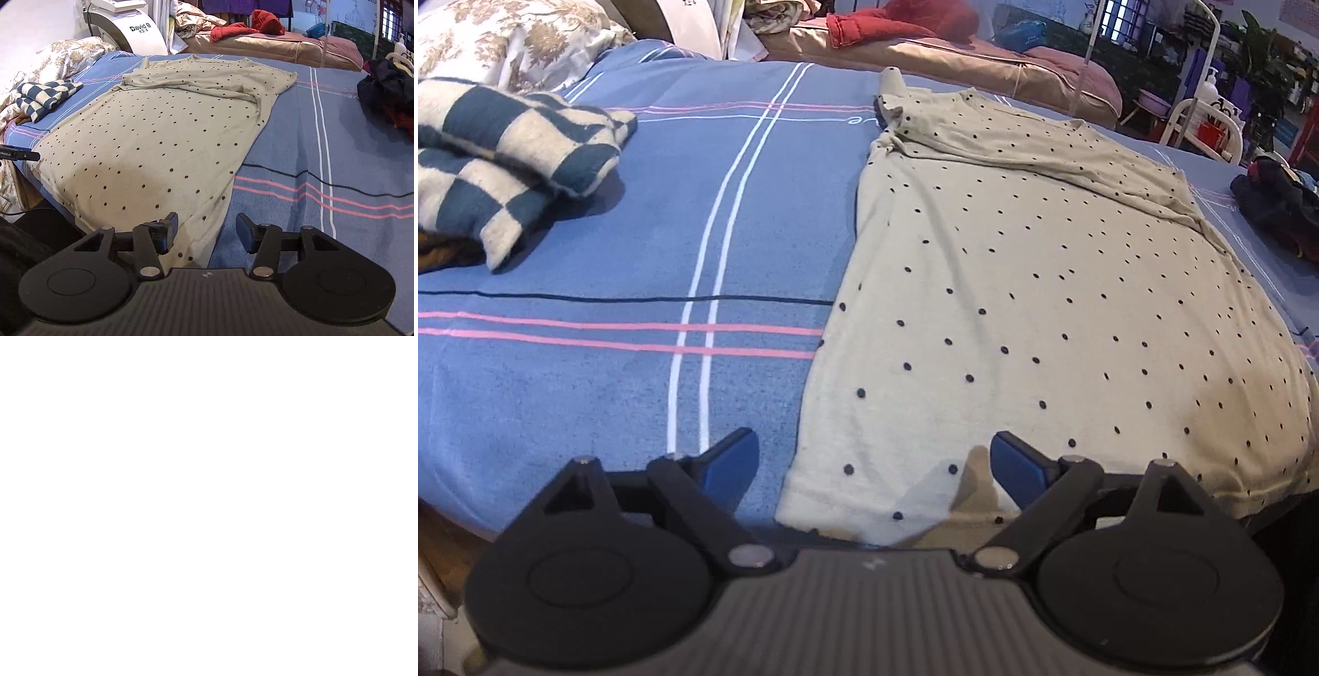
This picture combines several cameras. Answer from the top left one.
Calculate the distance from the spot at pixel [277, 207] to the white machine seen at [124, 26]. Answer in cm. roughly 122.6 cm
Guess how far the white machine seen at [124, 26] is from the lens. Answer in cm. roughly 82.5 cm
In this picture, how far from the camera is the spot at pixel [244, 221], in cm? roughly 11.0 cm
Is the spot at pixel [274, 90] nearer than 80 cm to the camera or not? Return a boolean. true
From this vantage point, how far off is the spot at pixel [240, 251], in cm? roughly 16.2 cm
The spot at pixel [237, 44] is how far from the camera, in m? roughly 1.055 m
